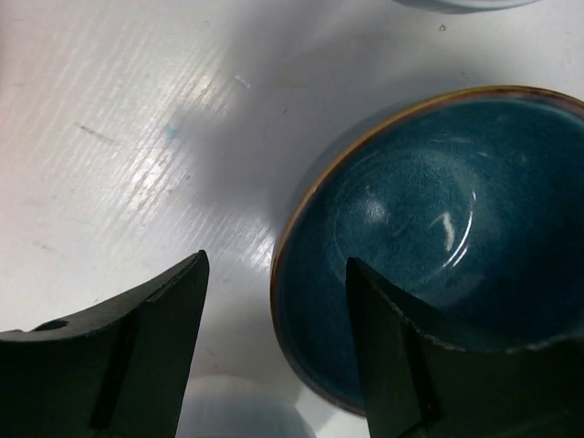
* **end effector lateral offset to the blue bowl seen at 438,220:** 8.0 centimetres right
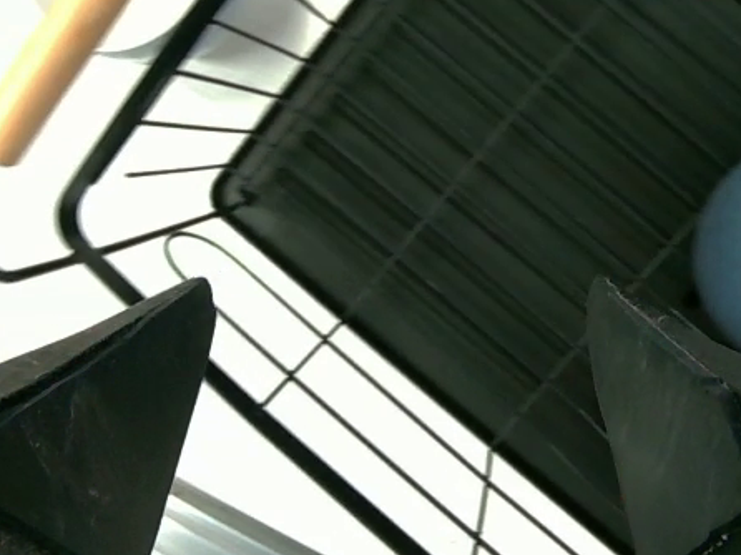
* **end effector lateral offset to the dish rack seen at 424,152:** 0.6 centimetres right
